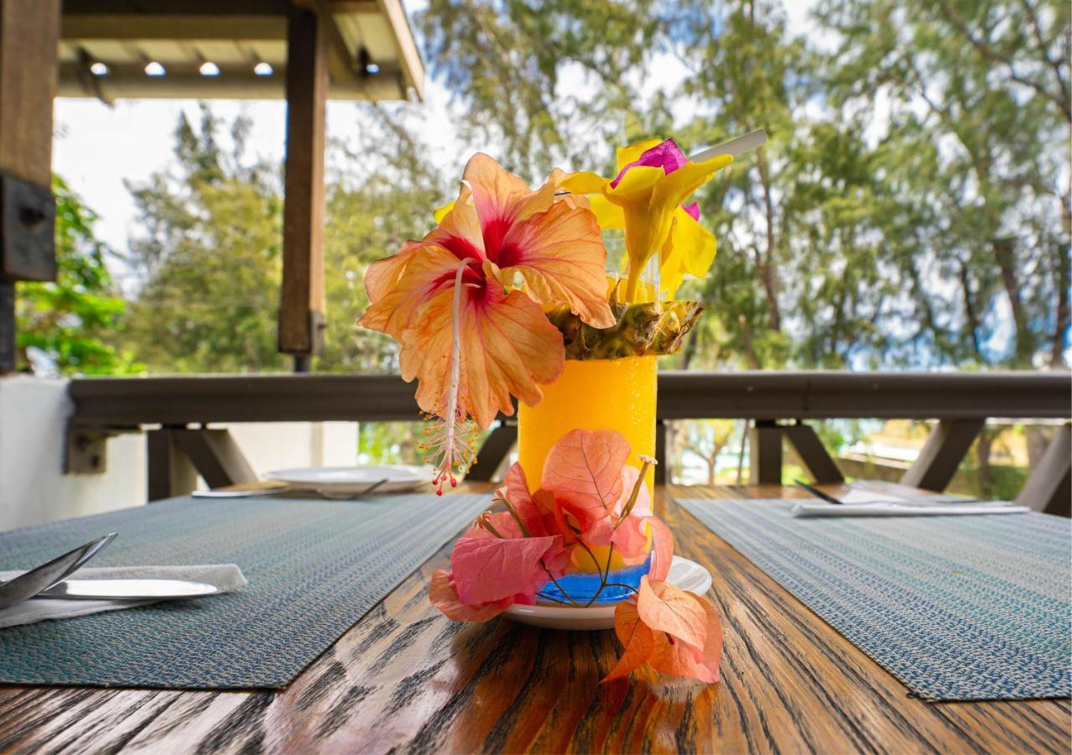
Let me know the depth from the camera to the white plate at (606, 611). about 442 mm
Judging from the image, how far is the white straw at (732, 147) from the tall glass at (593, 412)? about 168 mm
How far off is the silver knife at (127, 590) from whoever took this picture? about 505 mm
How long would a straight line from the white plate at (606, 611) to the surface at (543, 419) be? about 113 mm
